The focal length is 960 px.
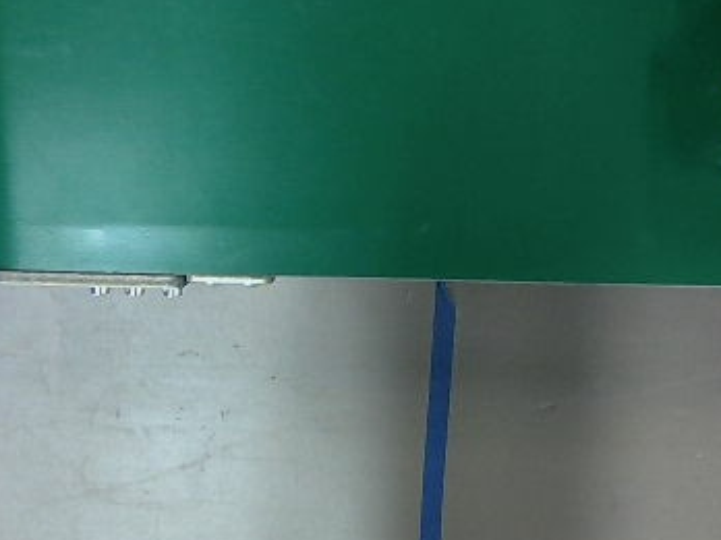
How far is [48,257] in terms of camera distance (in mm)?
367

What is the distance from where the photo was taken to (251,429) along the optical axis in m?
0.450

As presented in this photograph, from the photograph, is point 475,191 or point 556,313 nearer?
point 475,191

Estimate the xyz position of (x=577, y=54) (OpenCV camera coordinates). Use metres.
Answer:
(0.080, -0.080, 0.362)

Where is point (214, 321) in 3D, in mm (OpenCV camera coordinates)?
(-67, 24, 443)

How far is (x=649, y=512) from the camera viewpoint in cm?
45.7

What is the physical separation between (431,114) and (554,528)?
216 millimetres

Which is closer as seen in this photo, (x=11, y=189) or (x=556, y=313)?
(x=11, y=189)

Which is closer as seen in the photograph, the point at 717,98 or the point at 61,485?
the point at 717,98

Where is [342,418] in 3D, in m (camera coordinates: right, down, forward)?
(-0.008, 0.070, 0.449)

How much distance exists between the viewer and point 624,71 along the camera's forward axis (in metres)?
0.363

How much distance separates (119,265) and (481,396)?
18.0 centimetres

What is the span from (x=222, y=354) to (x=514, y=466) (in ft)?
0.485

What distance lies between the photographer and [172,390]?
0.447m

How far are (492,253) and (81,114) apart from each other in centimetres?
16.4

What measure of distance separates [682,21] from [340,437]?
9.14 inches

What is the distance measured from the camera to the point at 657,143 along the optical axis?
1.201 feet

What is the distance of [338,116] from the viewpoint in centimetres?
36.4

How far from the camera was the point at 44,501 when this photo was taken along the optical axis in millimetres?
453

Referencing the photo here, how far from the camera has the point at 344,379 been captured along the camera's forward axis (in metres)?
0.447

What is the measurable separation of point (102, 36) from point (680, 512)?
336 millimetres
